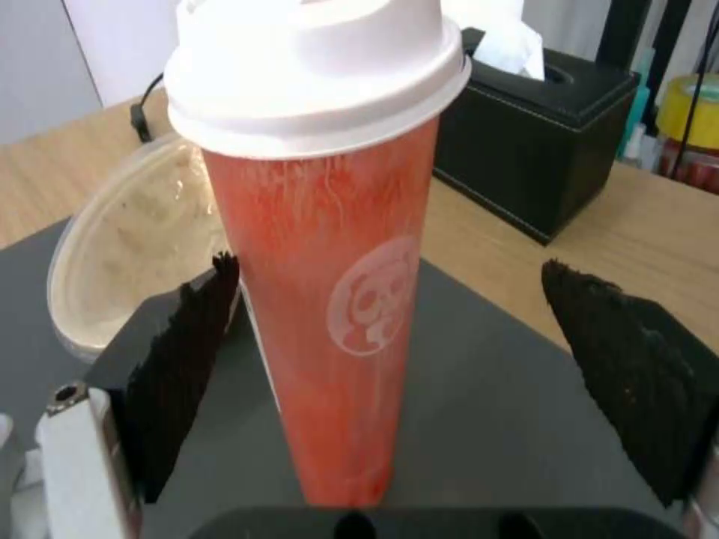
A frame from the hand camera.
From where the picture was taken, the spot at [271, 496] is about 210 mm away.
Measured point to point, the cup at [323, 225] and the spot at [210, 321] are 37 mm apart.
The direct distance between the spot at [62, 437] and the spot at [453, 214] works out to 360 mm.
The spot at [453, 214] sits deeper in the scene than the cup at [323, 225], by 283 mm.
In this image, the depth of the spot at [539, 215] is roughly 345 mm.
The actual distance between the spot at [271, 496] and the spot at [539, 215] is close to 295 mm.
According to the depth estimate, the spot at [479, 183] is 383 mm from the camera.
